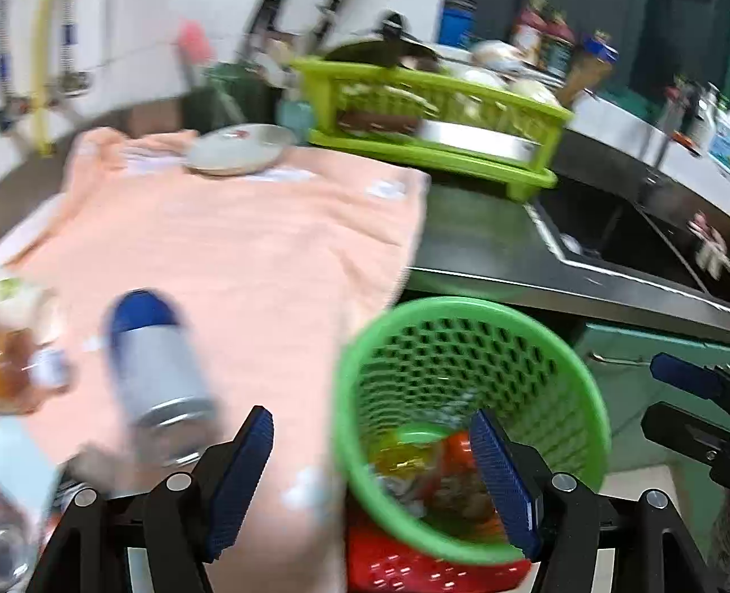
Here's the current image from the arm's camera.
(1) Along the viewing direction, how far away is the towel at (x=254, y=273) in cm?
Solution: 32.1 cm
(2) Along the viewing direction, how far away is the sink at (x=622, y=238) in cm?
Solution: 74.2 cm
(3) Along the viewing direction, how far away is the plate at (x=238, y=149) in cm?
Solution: 53.2 cm
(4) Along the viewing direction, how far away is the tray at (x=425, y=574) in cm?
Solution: 35.6 cm
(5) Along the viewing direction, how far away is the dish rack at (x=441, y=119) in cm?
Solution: 45.3 cm
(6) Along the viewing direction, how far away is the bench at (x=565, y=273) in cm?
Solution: 40.0 cm
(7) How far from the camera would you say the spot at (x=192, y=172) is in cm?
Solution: 47.7 cm
